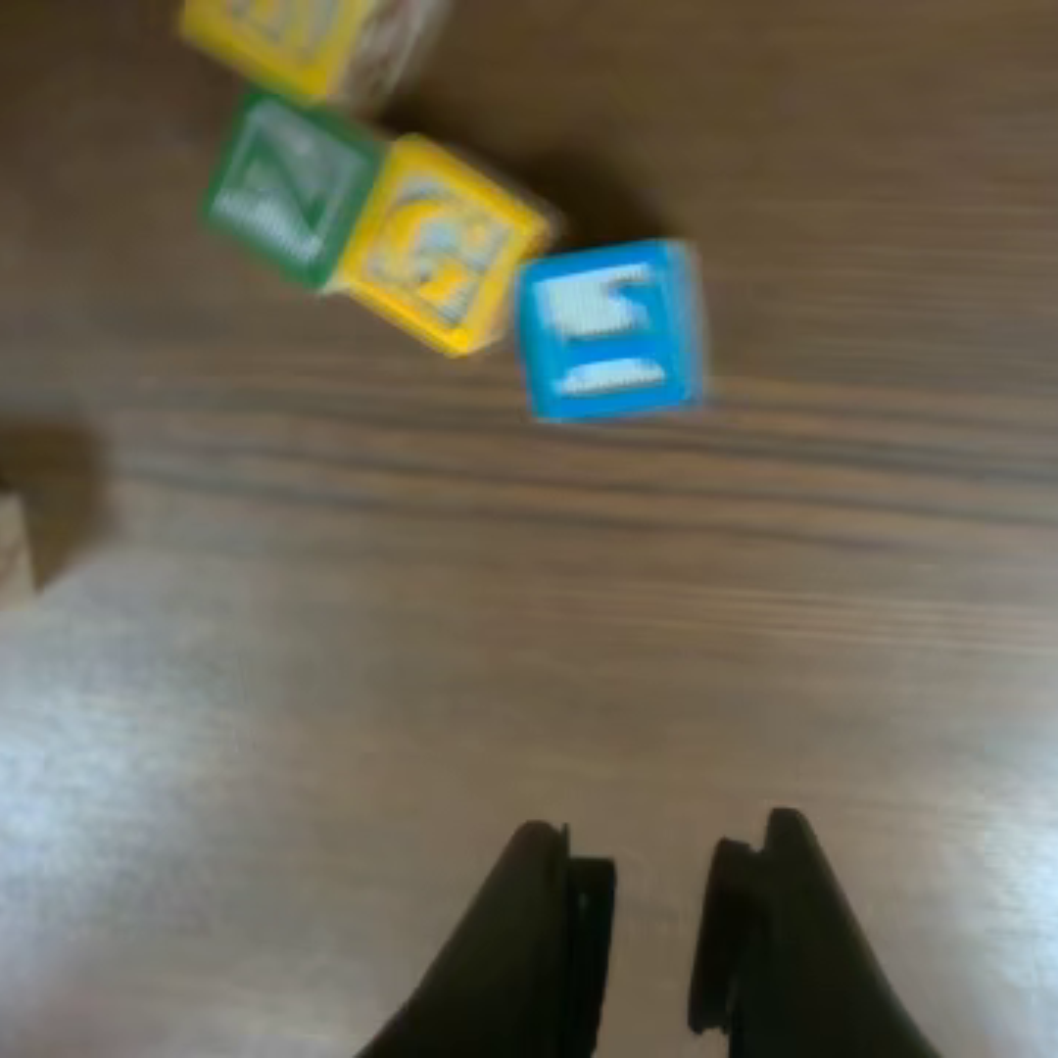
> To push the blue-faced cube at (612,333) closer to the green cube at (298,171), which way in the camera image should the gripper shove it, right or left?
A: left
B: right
A
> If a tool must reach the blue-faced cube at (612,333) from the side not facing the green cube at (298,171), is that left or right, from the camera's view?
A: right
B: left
A
